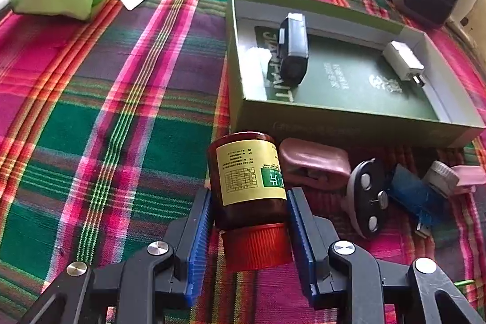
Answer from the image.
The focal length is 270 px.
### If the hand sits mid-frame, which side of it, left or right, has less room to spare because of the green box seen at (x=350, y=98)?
right

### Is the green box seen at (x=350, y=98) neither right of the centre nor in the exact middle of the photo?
no

